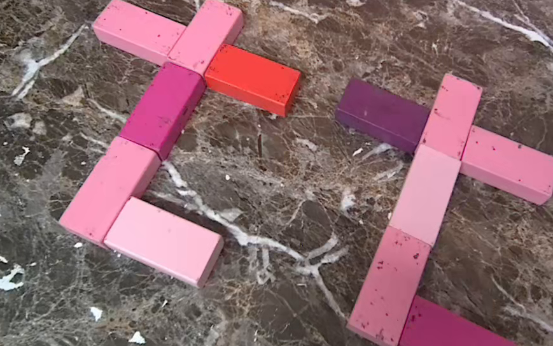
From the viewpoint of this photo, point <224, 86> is 30.4 cm away.
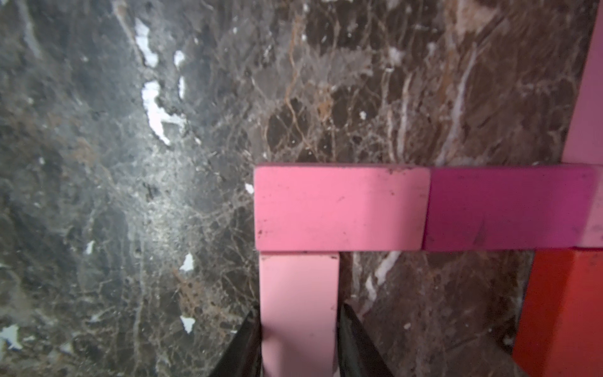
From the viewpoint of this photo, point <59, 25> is 7.3 cm away.
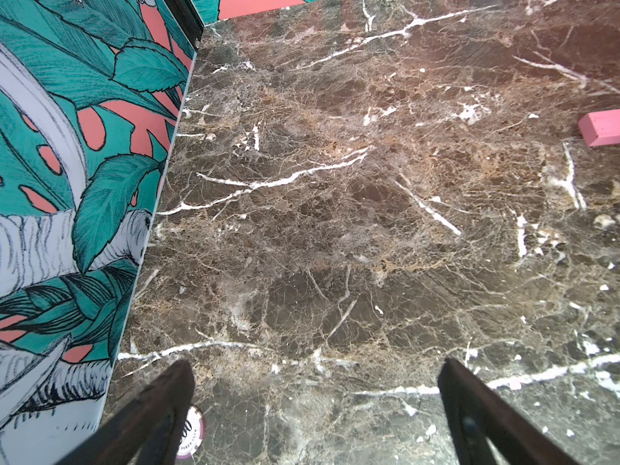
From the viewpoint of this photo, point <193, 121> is 39.0 cm away.
